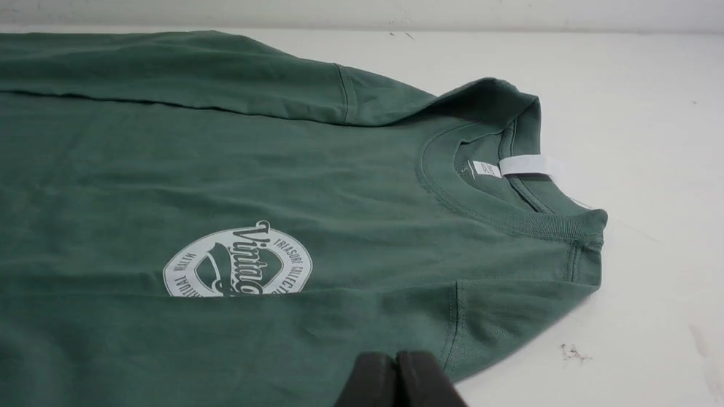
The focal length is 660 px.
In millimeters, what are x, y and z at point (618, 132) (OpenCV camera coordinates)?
(210, -58, 542)

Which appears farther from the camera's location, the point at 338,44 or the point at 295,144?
the point at 338,44

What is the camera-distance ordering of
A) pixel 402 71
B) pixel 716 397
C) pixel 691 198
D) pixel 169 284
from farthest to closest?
pixel 402 71 > pixel 691 198 > pixel 169 284 > pixel 716 397

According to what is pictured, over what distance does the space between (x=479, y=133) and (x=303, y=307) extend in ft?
0.822

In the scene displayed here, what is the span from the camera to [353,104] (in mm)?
582

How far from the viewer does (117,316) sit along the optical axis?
35.0 centimetres

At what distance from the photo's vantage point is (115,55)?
0.612 meters

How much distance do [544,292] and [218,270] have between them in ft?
0.612

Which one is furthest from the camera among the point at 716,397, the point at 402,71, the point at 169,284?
the point at 402,71

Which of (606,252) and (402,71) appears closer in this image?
(606,252)

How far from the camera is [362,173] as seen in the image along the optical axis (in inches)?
18.97

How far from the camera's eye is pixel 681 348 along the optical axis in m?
0.335

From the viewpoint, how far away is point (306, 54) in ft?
2.266

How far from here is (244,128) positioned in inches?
21.36

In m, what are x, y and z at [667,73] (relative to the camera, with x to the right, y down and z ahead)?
(0.299, -0.127, 0.650)

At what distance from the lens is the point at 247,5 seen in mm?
753

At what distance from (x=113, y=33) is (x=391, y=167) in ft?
1.362

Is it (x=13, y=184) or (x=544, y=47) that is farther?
(x=544, y=47)

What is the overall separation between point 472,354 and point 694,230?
0.194m

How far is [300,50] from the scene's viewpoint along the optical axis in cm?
69.9

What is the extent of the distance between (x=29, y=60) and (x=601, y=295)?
1.737ft

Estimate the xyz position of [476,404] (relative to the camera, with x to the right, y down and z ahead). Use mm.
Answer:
(53, 94, 304)

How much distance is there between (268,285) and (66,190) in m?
0.179
